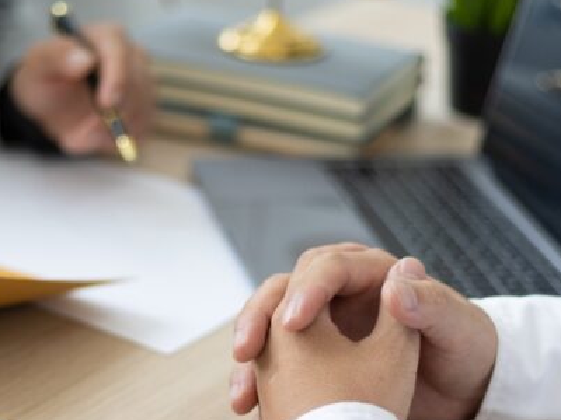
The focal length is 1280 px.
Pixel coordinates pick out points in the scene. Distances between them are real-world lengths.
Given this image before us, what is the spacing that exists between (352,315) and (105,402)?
18 centimetres

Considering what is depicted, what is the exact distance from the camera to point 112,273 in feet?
3.58

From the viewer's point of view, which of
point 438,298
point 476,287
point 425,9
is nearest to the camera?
point 438,298

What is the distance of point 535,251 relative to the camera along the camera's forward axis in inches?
46.2

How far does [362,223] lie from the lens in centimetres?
122

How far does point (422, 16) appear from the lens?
1.93 metres

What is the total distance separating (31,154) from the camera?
53.6 inches

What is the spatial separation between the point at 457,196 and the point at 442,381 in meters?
0.47

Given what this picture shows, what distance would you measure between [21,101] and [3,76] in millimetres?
73

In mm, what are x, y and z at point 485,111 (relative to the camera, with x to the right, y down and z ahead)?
(232, -111, 1477)

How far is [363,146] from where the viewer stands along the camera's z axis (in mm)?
1422

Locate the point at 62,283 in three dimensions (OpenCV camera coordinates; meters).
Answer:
(-0.16, 0.06, 0.96)

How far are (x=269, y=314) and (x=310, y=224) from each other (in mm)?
374

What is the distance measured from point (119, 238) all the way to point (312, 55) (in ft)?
1.35

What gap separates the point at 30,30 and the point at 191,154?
31 centimetres

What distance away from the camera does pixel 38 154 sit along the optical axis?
4.47 ft

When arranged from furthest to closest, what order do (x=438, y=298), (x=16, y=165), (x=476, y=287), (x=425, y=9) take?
(x=425, y=9), (x=16, y=165), (x=476, y=287), (x=438, y=298)

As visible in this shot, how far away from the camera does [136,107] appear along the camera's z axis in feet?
4.48

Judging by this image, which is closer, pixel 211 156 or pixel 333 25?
pixel 211 156

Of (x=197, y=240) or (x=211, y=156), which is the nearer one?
(x=197, y=240)

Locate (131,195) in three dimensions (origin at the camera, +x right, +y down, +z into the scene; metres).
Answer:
(-0.15, -0.01, 1.27)

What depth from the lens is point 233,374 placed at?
851 mm
